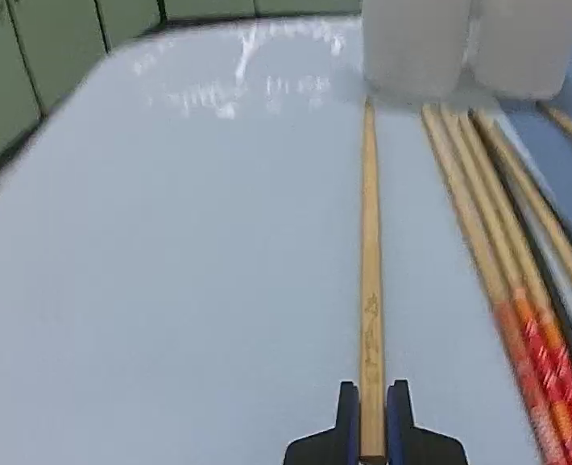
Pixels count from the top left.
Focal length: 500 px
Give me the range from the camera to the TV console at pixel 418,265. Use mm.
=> This image doesn't seem to have a TV console in it.
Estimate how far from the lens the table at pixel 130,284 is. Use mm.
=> I'd say 208mm.
